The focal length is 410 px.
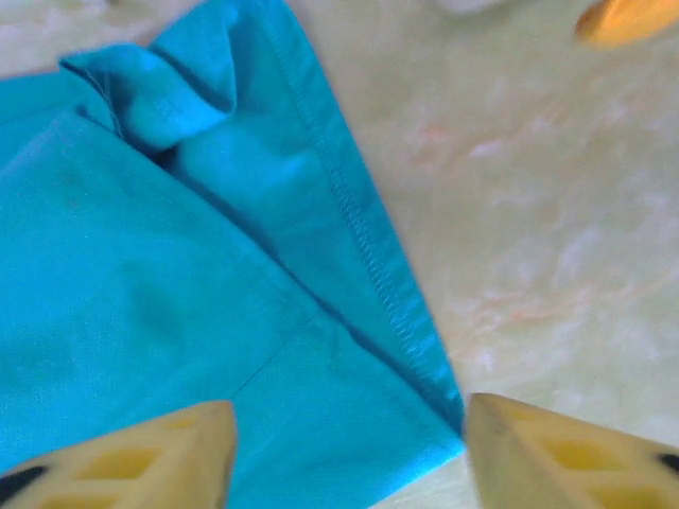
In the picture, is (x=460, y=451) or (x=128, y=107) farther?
(x=128, y=107)

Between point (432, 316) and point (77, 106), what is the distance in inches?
7.47

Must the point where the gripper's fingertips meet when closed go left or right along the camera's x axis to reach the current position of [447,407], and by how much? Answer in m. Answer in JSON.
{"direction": "right", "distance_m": 0.040}

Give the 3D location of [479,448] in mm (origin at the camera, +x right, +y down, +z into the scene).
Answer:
(28, 40, 86)

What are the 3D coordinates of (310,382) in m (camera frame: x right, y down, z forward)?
(-0.013, 0.053, 0.171)

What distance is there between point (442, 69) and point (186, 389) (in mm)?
177

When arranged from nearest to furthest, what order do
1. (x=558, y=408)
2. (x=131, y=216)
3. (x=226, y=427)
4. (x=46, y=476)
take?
(x=46, y=476)
(x=226, y=427)
(x=558, y=408)
(x=131, y=216)

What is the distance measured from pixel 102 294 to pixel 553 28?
22.7 centimetres

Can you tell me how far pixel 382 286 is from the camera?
172 millimetres

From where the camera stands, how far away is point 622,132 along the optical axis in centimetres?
16.6

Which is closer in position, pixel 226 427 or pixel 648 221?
pixel 226 427

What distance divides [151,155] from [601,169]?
0.634ft

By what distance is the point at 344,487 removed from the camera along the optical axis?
16.5 centimetres

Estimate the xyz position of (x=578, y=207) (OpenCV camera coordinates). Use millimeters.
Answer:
(95, -19, 166)

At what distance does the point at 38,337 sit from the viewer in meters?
0.18

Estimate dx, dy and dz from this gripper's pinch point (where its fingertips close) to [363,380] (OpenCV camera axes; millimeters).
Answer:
(7, 15, 76)

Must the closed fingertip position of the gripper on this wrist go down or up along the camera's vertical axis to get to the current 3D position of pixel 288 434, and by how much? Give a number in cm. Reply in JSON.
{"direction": "down", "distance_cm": 3.7}

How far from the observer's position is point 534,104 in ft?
0.56

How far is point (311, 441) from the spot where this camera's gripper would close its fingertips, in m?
0.09

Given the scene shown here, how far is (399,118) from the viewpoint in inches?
7.04

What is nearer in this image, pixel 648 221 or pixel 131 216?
pixel 648 221

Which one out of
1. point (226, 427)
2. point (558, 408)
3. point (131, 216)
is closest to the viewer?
point (226, 427)

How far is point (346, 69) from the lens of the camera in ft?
0.60

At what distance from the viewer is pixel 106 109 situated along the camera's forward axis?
18.3 centimetres

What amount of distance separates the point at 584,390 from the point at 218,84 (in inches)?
7.80

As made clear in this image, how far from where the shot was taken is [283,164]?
18.0cm

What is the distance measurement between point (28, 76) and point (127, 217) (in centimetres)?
9.6
